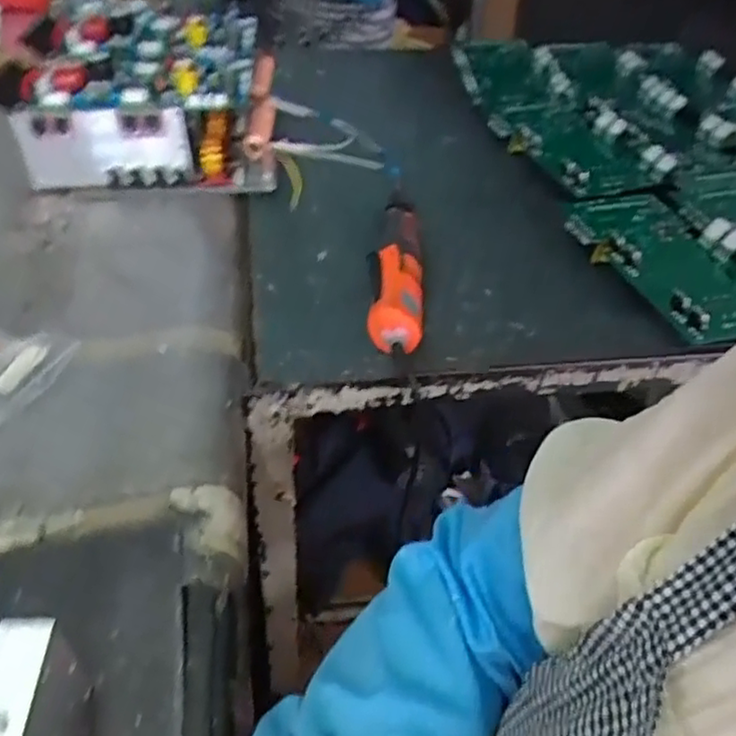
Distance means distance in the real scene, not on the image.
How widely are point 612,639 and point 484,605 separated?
0.09m

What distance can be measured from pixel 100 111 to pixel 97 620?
56.3 centimetres

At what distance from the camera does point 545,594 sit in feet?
0.98

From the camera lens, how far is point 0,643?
31.3cm

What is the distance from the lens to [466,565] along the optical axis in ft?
1.13

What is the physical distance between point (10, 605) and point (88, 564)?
1.88 inches

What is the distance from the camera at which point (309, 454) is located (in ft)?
2.86

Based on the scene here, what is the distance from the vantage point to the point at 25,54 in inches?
35.53

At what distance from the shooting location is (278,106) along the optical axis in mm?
1005

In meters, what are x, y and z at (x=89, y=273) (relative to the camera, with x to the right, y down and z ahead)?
(-0.282, -0.096, 0.686)

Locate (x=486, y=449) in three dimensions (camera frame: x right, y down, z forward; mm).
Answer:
(160, 110, 914)

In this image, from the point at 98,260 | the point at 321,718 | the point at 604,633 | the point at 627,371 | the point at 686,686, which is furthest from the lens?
the point at 98,260

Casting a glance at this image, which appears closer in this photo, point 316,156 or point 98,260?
point 98,260

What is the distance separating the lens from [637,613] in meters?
0.25

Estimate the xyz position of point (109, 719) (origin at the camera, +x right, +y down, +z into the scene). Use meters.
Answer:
(-0.139, 0.190, 0.365)

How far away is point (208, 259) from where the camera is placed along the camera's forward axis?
68.9 centimetres

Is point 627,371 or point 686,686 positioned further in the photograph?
point 627,371

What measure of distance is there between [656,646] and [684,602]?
1.8 centimetres

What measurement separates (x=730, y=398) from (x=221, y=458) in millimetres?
353

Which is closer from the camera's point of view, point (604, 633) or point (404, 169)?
point (604, 633)

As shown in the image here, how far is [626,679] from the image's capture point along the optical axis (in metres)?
0.25

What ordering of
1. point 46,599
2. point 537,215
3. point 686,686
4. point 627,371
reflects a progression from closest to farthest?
point 686,686, point 46,599, point 627,371, point 537,215

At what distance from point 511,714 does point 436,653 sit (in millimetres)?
49
